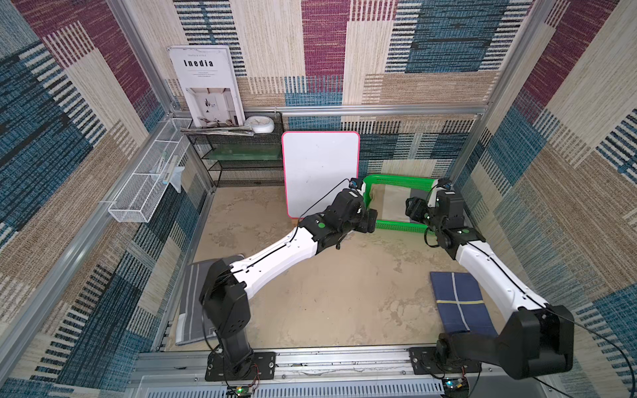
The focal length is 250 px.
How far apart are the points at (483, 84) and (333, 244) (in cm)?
83.0
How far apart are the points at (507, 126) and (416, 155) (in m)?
0.35
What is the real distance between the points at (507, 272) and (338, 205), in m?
0.36
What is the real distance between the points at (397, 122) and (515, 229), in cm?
57.8
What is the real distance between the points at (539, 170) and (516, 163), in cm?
9.5
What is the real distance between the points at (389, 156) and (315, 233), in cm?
75.5
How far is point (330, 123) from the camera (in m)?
1.03
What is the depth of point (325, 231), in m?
0.56
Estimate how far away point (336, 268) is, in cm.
95.5
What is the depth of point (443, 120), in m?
1.03
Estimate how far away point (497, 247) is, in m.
0.97
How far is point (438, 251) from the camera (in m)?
0.99
